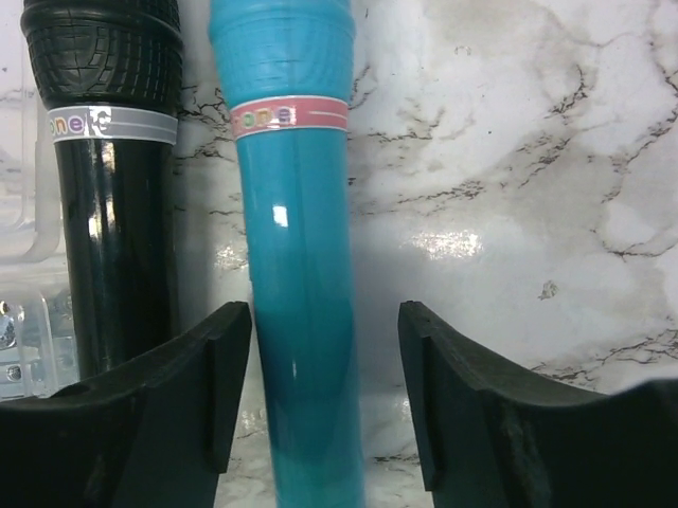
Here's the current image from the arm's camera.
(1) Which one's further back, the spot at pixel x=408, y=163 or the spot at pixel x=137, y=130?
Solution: Of the pair the spot at pixel x=408, y=163 and the spot at pixel x=137, y=130, the one farther out is the spot at pixel x=408, y=163.
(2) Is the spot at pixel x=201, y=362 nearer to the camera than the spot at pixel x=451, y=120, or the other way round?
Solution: Out of the spot at pixel x=451, y=120 and the spot at pixel x=201, y=362, closest to the camera is the spot at pixel x=201, y=362.
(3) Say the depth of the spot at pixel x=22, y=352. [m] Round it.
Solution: The distance from the camera to the spot at pixel x=22, y=352 is 0.15 m.
